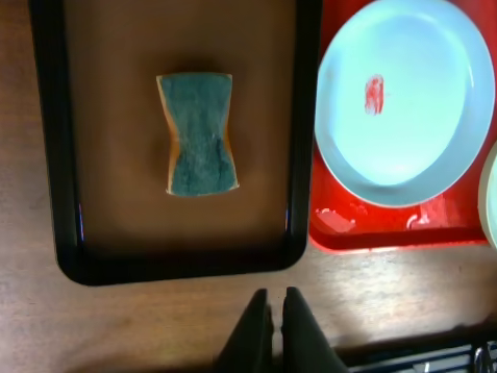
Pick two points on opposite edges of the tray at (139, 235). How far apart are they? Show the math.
Physical span: about 18.9 cm
Edge pixels: (45, 141), (312, 141)
Span in the image = 312 - 45 = 267 px
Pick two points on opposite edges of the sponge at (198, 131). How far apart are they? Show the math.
Physical span: about 8.8 cm
Edge pixels: (193, 73), (204, 194)
Span in the image = sqrt((204 - 193)^2 + (194 - 73)^2) = 121 px
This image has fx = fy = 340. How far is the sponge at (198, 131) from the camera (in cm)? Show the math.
Distance from the camera = focal length * physical span / span in the image = 340 * 8.8 / 121 = 24.7 cm
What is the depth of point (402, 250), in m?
0.361
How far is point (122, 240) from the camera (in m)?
0.279
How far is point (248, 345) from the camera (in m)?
0.063
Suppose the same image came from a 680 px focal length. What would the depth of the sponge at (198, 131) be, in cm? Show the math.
Distance from the camera = focal length * physical span / span in the image = 680 * 8.8 / 121 = 49.5 cm
